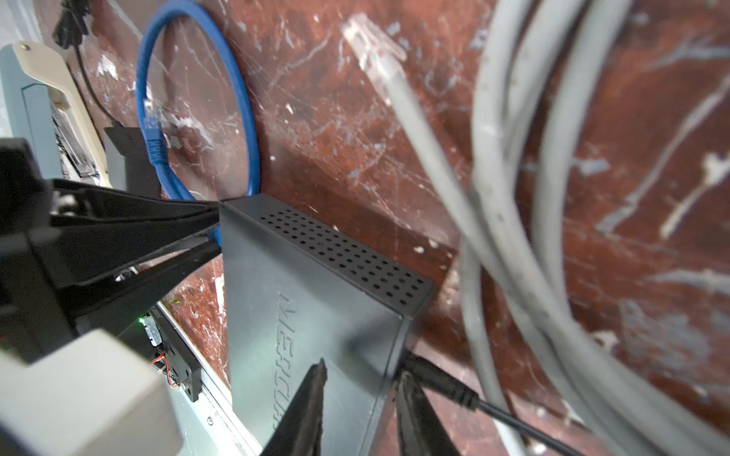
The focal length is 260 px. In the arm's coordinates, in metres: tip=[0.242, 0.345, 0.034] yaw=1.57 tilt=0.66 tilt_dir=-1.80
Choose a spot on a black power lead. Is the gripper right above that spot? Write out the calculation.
Black power lead: pixel (446, 388)
Spot straight below the gripper: (354, 374)
Offset right in the picture ≈ 0.030 m
Offset up in the picture ≈ 0.003 m
Picture right, in the arm's axes = (cos(yaw), sin(yaw)) = (cos(1.57), sin(1.57)) = (0.001, 1.000)
Picture up, in the arm's axes = (-sin(yaw), cos(yaw)) = (-1.000, 0.001)
Move = offset right × picture right + offset up × picture up = 0.030 × (0.001, 1.000) + 0.003 × (-1.000, 0.001) = (-0.003, 0.030) m
Target = tip + move = (0.242, 0.345) + (-0.003, 0.030) = (0.239, 0.375) m
Length of the move = √((-0.003)² + 0.030²) = 0.030 m
Lined up (within 0.02 m)? 0.030 ≥ 0.02, so no
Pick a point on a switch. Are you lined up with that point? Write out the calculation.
Switch: pixel (316, 284)
Spot straight below the gripper: (354, 374)
Offset right in the picture ≈ -0.018 m
Offset up in the picture ≈ 0.029 m
Picture right, in the arm's axes = (cos(yaw), sin(yaw)) = (cos(1.57), sin(1.57)) = (0.001, 1.000)
Picture up, in the arm's axes = (-sin(yaw), cos(yaw)) = (-1.000, 0.001)
Move = offset right × picture right + offset up × picture up = -0.018 × (0.001, 1.000) + 0.029 × (-1.000, 0.001) = (-0.029, -0.018) m
Target = tip + move = (0.242, 0.345) + (-0.029, -0.018) = (0.213, 0.327) m
Length of the move = √((-0.029)² + (-0.018)²) = 0.034 m
Lined up (within 0.02 m)? 0.034 ≥ 0.02, so no
